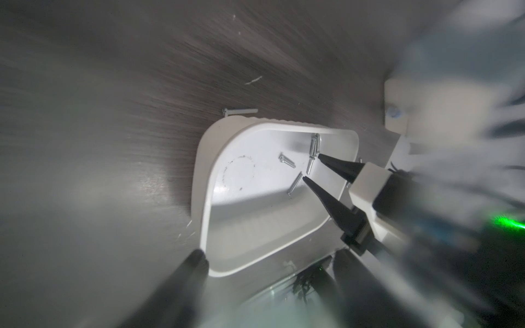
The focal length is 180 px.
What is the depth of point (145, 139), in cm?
15.6
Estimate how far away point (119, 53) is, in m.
0.126
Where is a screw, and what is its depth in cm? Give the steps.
Location: (296, 181)
Edges: (288, 194), (301, 172)
Size in pixels = √((301 - 288)² + (194 - 172)²) = 26 px
True size ≈ 4.3 cm
Depth = focal length × true size / size in pixels = 180 × 4.3 / 26 = 29.8 cm
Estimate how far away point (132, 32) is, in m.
0.126
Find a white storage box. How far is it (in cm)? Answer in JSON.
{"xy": [248, 219], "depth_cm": 27.0}
